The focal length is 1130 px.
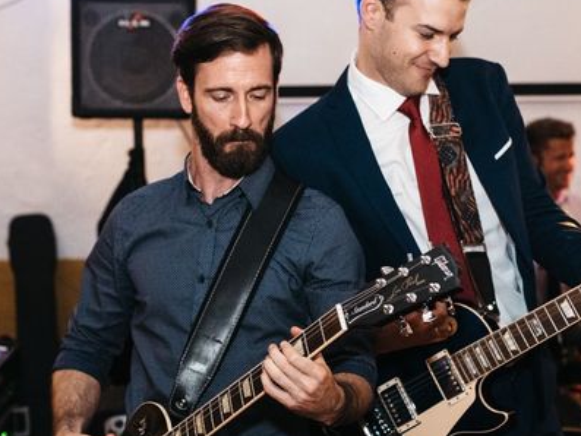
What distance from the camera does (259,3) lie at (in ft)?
16.3

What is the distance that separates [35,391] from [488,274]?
2727mm

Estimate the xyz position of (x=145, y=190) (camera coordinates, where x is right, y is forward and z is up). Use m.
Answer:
(-0.31, 2.44, 0.06)

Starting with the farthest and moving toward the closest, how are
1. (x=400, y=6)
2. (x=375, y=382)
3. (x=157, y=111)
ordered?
(x=157, y=111), (x=400, y=6), (x=375, y=382)

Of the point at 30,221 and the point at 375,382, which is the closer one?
the point at 375,382

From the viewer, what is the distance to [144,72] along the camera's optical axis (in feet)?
14.1

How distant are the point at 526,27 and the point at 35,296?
8.00 feet

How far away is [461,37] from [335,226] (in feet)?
9.55

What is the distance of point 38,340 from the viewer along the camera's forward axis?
15.8 feet

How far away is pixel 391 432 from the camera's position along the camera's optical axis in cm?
250

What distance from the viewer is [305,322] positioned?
7.41 ft

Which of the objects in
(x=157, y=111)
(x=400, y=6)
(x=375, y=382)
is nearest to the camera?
(x=375, y=382)

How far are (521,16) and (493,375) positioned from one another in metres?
2.90

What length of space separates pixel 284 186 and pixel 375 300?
0.43 metres

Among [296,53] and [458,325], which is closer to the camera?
[458,325]

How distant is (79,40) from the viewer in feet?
14.1

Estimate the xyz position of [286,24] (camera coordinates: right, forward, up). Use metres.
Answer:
(-0.02, 4.96, 0.84)

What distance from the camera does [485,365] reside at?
7.96 ft

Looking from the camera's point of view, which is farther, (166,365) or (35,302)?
(35,302)

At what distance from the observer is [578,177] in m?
5.21

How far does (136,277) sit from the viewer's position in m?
2.33

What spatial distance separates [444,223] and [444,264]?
24.8 inches

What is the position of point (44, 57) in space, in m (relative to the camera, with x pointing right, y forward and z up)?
(-1.06, 5.03, 0.69)
